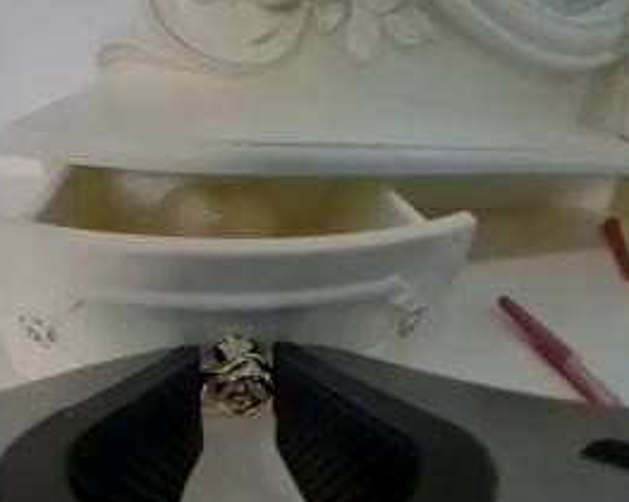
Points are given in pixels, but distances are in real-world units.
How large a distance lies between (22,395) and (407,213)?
13.9 centimetres

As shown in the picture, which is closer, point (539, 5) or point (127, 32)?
point (127, 32)

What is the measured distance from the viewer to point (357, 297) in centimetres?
11.9

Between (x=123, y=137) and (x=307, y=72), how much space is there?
6.27 inches

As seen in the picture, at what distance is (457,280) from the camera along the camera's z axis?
23.2 cm

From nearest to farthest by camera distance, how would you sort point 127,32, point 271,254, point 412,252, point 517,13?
point 271,254, point 412,252, point 127,32, point 517,13

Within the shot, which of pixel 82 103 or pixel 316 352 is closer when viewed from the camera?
pixel 316 352

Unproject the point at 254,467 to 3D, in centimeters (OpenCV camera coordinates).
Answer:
(-1.8, 7.4, 11.7)

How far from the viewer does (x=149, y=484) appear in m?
0.075

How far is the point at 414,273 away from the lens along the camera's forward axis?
0.127 metres

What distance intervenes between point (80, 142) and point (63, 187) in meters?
0.022

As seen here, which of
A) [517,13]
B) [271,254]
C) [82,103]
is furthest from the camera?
[517,13]

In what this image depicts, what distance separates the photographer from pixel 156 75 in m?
0.200

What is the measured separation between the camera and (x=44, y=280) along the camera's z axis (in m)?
0.091

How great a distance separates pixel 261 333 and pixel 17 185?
0.821 feet

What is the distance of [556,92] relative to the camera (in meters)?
0.299

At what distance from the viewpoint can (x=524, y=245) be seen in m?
0.287

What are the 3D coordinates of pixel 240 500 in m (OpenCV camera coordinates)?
(-0.020, 0.081, 0.106)

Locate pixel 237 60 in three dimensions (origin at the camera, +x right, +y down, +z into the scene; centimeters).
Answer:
(-4.7, -12.5, 21.1)

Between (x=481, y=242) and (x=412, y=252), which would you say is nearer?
(x=412, y=252)

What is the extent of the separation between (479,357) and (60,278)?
0.182 m

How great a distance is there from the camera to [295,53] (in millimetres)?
223

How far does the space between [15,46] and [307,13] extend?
211 mm
